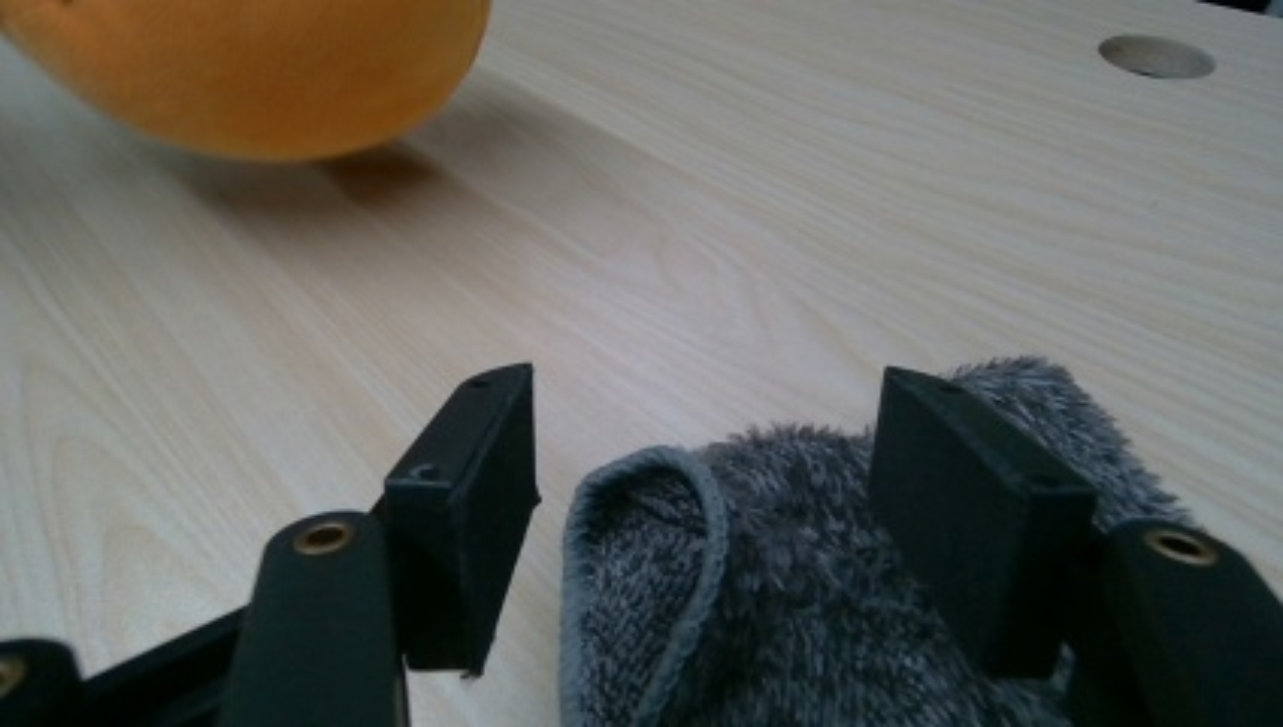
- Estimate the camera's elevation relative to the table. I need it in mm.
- 150 millimeters
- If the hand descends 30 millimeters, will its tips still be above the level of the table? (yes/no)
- Yes
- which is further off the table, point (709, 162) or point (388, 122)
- Point (388, 122)
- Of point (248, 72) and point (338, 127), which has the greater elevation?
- Point (248, 72)
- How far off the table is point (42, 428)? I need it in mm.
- 0 millimeters
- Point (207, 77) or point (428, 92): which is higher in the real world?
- Point (207, 77)
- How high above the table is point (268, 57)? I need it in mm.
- 64 millimeters
